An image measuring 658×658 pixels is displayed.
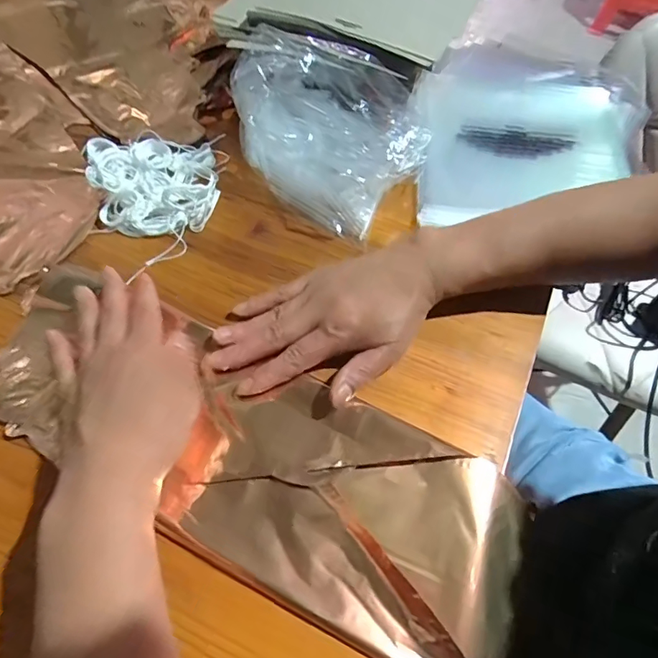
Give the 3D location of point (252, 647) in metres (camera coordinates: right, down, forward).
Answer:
(-0.041, 0.173, 0.250)

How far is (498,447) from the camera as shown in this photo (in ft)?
1.036

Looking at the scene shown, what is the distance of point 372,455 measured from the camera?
0.991 feet

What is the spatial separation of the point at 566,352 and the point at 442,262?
1.509 feet

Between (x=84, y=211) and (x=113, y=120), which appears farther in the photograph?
(x=113, y=120)

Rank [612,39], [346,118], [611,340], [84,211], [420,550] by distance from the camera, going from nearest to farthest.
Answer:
1. [420,550]
2. [84,211]
3. [346,118]
4. [611,340]
5. [612,39]

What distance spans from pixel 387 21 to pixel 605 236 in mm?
465

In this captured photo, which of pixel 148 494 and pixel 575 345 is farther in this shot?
pixel 575 345

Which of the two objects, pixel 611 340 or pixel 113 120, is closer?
pixel 113 120

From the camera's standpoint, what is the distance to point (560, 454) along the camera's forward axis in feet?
1.605

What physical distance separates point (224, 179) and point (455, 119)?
243mm

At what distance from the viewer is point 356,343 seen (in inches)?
12.75

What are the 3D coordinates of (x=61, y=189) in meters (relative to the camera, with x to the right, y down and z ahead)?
(-0.244, -0.128, 0.419)

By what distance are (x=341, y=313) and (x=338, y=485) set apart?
11.4cm

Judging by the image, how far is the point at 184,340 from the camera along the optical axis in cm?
32.7

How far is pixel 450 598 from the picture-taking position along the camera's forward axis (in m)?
0.263

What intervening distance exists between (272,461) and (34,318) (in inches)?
8.37

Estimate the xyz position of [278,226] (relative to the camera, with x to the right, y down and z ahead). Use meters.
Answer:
(-0.046, -0.093, 0.415)

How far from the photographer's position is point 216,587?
0.862 ft

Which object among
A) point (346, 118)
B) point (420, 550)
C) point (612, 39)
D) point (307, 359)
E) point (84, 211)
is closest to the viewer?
point (420, 550)

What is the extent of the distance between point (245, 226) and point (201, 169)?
0.257ft

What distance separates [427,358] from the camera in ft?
1.150

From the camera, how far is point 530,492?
45.7cm
